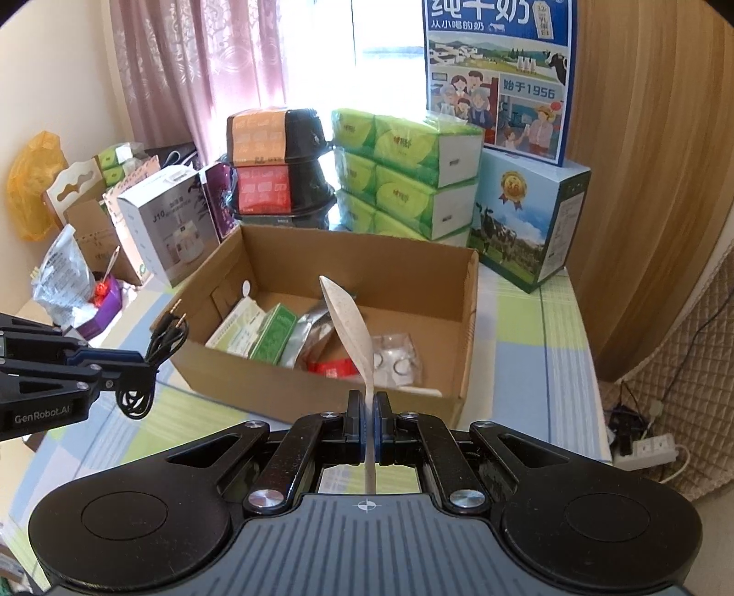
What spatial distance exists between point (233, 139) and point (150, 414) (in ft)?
1.492

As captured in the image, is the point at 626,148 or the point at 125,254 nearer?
the point at 626,148

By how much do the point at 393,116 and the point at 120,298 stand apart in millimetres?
1092

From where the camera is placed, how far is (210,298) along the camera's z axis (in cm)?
42.9

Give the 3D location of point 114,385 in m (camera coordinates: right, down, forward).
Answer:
(-0.156, 0.042, 0.168)

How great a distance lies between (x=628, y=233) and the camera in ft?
1.829

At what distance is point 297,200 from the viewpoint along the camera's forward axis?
553mm

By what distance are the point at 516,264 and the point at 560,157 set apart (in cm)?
19.1

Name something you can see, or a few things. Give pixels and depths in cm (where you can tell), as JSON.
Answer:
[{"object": "foil pouch", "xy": [305, 337], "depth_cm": 40.2}, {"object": "white spoon", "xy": [351, 330], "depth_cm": 14.4}, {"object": "red packet", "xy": [333, 367]}, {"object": "tablecloth", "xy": [551, 330], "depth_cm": 46.5}, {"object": "clear bag", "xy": [397, 362]}, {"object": "cardboard box", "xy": [321, 390], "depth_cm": 29.6}]

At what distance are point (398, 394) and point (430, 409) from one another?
0.030 metres

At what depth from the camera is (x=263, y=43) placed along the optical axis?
40.79 inches

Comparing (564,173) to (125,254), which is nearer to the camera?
(564,173)

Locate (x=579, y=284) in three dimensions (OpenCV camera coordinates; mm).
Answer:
(489, -75, 680)

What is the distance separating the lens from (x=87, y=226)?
0.913m

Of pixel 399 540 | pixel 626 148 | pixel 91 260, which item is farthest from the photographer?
pixel 91 260

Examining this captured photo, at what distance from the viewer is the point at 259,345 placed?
14.87 inches

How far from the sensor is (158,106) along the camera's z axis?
1.304 metres

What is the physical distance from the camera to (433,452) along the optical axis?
74 mm
